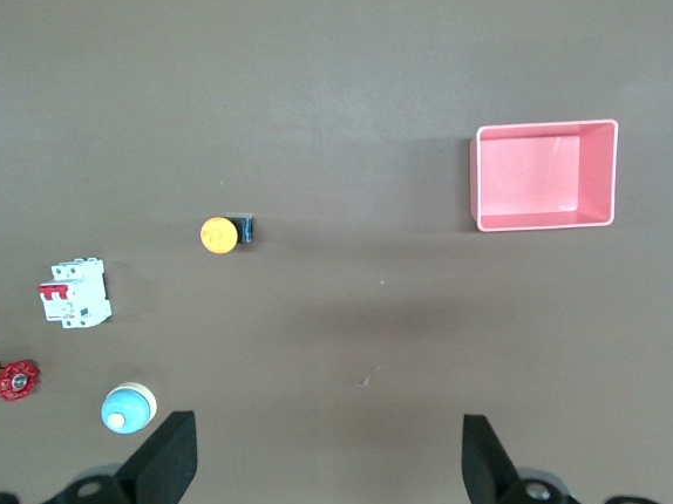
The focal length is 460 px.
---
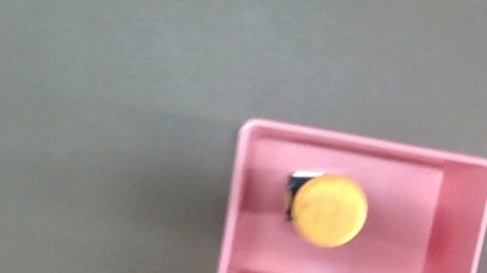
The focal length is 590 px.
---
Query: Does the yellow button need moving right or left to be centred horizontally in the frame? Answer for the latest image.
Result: left
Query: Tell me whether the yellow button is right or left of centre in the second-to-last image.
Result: left
